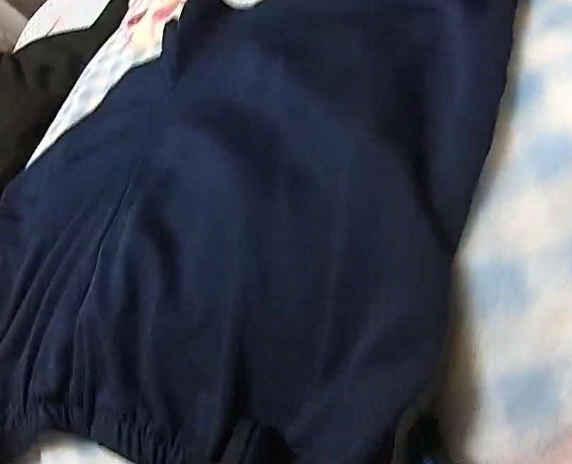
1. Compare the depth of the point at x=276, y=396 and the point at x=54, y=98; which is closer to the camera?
point at x=276, y=396
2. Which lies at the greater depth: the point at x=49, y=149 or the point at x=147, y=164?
point at x=49, y=149
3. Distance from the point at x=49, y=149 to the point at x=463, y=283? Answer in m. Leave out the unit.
0.321
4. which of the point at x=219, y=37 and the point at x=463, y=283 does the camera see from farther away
point at x=219, y=37
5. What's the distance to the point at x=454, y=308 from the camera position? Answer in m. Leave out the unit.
0.100
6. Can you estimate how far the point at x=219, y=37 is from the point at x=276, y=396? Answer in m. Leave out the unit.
0.201
